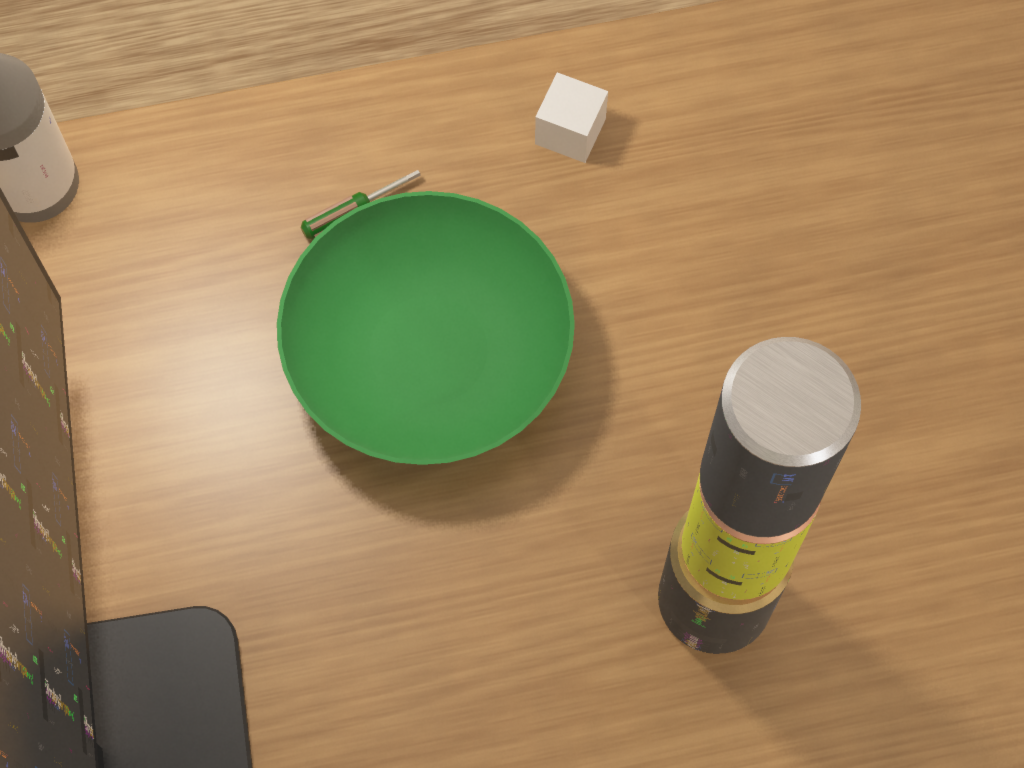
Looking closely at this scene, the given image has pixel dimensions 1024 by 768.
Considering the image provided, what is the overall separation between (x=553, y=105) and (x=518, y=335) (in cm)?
16.7

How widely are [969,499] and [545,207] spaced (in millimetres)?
354

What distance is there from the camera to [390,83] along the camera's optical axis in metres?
1.346

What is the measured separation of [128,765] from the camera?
1.154 metres

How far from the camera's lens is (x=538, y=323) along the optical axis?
4.115 ft

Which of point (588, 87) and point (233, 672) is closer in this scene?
point (233, 672)

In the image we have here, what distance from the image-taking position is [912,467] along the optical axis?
1236mm

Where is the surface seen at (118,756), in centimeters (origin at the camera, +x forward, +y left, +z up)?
(115.6, 24.6, -23.3)

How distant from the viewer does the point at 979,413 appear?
125.0cm

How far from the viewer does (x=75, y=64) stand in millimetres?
2368

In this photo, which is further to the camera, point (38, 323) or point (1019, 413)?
point (1019, 413)

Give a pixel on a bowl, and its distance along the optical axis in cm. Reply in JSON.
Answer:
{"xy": [425, 327], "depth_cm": 127.0}

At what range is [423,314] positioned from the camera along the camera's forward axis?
1273 mm

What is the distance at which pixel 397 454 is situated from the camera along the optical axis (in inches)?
47.49

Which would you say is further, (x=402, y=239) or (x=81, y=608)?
(x=402, y=239)

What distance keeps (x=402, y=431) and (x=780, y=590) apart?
28.5cm

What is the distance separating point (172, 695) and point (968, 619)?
513 mm

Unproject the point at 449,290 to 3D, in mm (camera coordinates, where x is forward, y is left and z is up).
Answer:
(1279, 43, 65)

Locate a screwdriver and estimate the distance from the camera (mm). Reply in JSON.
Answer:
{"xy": [346, 206], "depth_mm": 1291}
